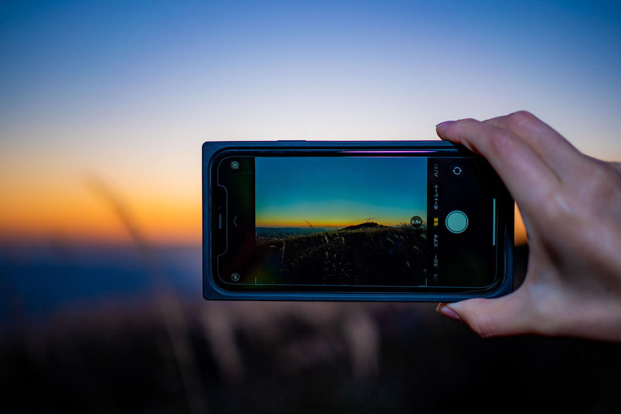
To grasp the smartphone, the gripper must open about three inches.
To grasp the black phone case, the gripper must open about three inches.
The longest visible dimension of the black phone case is six inches.
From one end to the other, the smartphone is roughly six inches.
